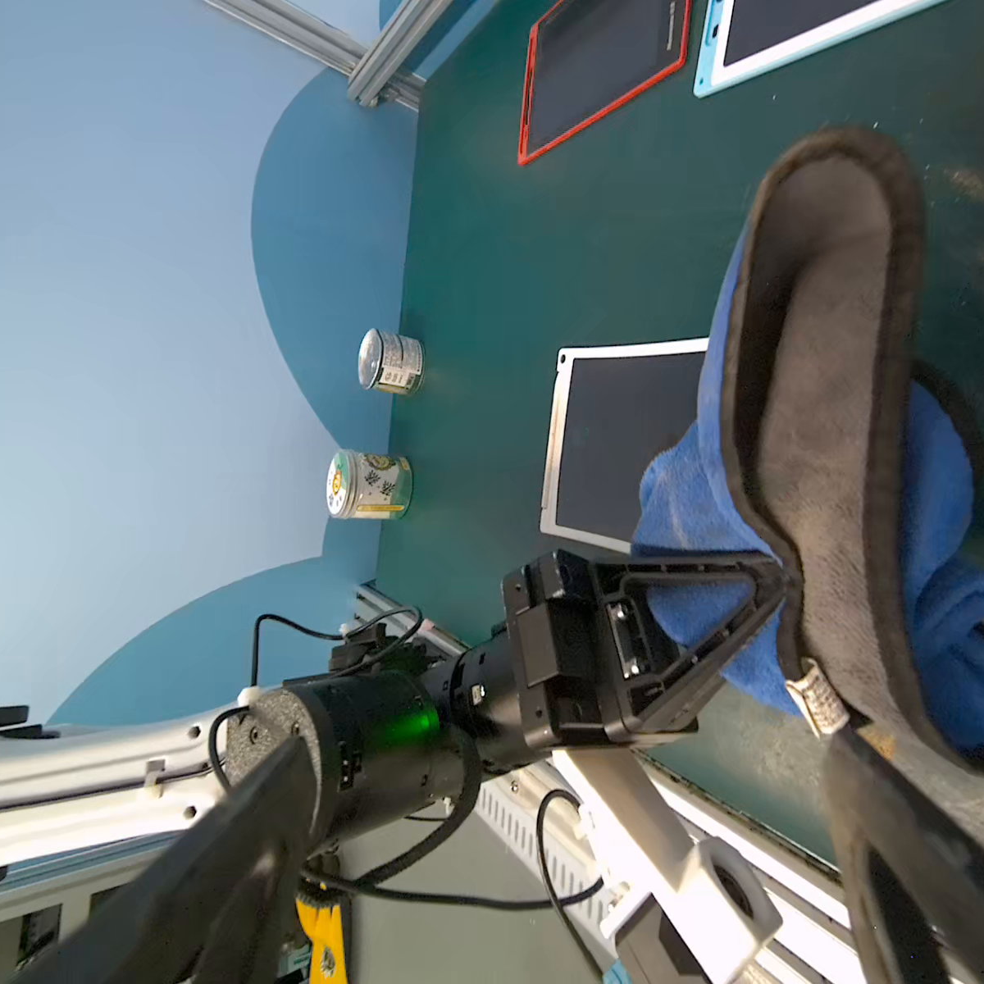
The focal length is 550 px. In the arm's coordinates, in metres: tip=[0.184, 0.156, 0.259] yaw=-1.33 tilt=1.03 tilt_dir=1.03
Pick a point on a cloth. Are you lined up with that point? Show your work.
Cloth: pixel (974, 688)
Where the gripper would land if it went straight down: (867, 686)
Error right in the image ~ 0.019 m
Error up in the image ~ -0.002 m
Image right, in the arm's axes = (cos(yaw), sin(yaw)) = (cos(-1.33), sin(-1.33)) = (0.238, -0.971)
Image up, in the arm's axes = (-sin(yaw), cos(yaw)) = (0.971, 0.238)
Move = error right * image right + error up * image up = 0.019 * (0.238, -0.971) + (-0.002) * (0.971, 0.238) = (0.003, -0.019) m
New position = tip + move = (0.184, 0.156) + (0.003, -0.019) = (0.187, 0.137) m
Distance to move = sqrt(0.003**2 + (-0.019)**2) = 0.019 m
Lined up (within 0.02 m)? 0.019 < 0.02, so yes
